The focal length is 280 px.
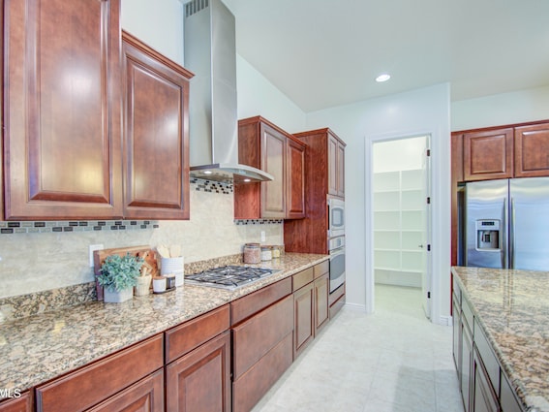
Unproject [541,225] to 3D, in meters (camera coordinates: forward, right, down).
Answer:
(3.20, 2.90, 0.21)

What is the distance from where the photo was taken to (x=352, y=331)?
3.28 meters

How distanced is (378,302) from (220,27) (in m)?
4.13

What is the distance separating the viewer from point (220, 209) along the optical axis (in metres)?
2.50

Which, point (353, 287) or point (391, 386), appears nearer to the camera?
point (391, 386)

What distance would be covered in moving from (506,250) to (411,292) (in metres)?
1.95

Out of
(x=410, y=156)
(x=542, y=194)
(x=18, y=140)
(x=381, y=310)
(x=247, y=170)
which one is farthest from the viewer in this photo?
(x=410, y=156)

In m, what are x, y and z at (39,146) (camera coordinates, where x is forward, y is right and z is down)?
(0.98, -0.85, -0.21)

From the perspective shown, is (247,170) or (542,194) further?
(542,194)

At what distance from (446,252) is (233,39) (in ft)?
10.9

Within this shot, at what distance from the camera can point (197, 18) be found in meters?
2.07

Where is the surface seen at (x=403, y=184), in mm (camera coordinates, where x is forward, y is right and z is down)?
(5350, 2384, -397)

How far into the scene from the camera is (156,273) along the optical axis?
177 cm

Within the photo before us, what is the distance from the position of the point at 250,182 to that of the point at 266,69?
4.61 feet

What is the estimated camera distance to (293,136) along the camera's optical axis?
3.48 meters

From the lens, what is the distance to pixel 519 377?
2.69 feet

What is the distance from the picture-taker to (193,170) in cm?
195

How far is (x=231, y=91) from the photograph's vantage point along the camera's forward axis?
2.22 m

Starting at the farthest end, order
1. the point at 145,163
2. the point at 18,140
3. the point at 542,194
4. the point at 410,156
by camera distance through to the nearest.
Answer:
the point at 410,156
the point at 542,194
the point at 145,163
the point at 18,140

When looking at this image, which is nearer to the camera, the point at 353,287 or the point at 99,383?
the point at 99,383

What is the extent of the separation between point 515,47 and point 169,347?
385 cm

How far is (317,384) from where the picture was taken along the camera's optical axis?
2256 millimetres

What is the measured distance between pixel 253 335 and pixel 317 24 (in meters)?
2.49
